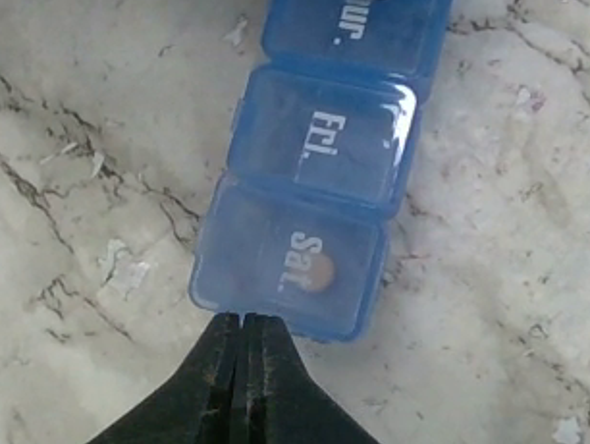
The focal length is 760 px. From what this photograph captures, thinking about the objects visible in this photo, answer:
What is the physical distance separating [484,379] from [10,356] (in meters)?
0.122

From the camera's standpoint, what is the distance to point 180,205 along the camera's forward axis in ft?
0.640

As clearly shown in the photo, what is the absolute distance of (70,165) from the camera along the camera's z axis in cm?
20.4

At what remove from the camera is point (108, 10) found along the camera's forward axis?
20.8cm

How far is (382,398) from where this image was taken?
0.177 meters

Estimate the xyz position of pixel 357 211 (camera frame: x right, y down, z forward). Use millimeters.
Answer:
(13, -2, 162)

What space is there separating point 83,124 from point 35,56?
0.085 ft

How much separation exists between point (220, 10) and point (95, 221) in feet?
0.212

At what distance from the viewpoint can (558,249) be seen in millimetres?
173

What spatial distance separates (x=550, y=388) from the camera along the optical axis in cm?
16.9

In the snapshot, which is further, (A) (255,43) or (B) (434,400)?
(A) (255,43)

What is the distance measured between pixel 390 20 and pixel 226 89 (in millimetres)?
50

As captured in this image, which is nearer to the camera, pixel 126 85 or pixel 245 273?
pixel 245 273

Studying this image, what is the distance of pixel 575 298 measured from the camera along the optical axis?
171 mm

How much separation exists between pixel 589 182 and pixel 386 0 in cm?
6.2

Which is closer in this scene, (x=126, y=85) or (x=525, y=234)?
(x=525, y=234)

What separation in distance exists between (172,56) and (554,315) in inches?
4.55

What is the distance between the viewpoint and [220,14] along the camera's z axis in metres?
0.201

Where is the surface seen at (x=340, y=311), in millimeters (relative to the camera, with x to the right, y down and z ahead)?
(10, 19, 161)

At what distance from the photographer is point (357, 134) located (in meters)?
0.164

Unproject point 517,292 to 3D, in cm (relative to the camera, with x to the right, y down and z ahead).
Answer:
(5.1, 1.6, 17.4)
